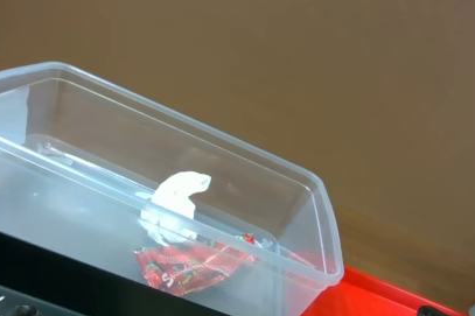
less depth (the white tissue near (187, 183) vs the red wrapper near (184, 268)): red wrapper
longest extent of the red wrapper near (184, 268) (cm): 7.4
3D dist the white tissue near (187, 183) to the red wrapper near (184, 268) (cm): 12.3
